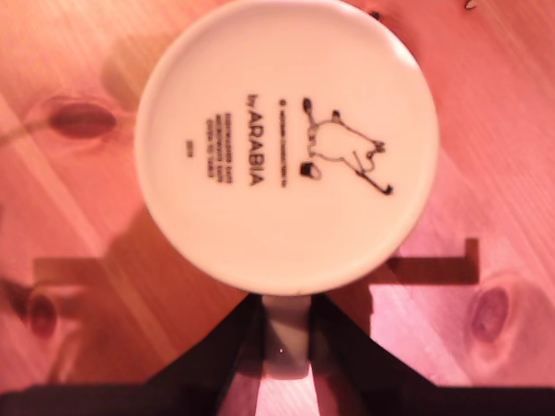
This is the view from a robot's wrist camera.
* **depth reading for the spot at pixel (97, 203):** 17.7 centimeters
* **the spot at pixel (533, 32) camera depth:** 17.4 centimeters
* **the spot at pixel (116, 338) observed depth:** 17.5 centimeters
* **the spot at pixel (308, 385) rearward offset from the spot at pixel (272, 173):** 7.6 centimeters
* **the spot at pixel (223, 15) depth (from camera):** 9.6 centimeters
